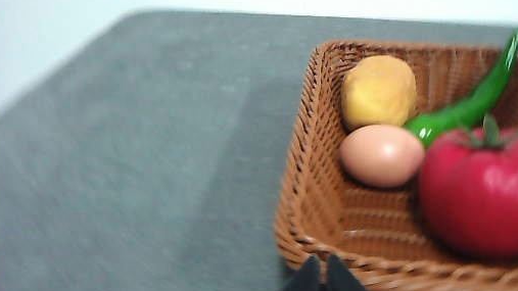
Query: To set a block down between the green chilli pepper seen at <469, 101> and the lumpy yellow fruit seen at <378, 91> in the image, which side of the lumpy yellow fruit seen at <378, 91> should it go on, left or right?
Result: right
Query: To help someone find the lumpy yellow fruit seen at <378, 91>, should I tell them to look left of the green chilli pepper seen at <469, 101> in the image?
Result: yes
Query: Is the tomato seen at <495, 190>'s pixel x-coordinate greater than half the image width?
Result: yes
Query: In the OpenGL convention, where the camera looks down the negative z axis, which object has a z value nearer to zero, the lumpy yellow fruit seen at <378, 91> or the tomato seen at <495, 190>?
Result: the tomato
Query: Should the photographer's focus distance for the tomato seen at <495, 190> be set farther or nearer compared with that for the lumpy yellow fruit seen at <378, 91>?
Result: nearer
